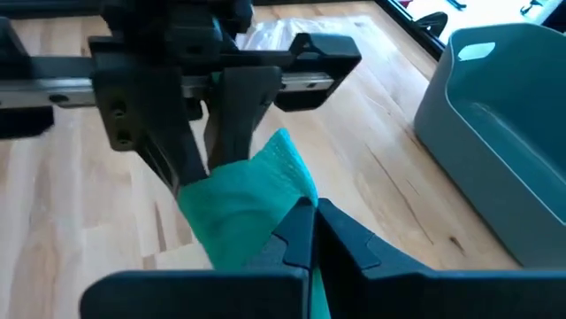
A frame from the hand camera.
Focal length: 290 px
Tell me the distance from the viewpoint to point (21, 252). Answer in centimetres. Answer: Relative to the camera, point (21, 252) sits at a depth of 22.8 centimetres.
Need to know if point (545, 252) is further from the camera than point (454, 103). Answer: nope
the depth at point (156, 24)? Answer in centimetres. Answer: The camera depth at point (156, 24) is 11.1 centimetres.
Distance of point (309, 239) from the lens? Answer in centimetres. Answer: Point (309, 239) appears at a camera distance of 7.2 centimetres.
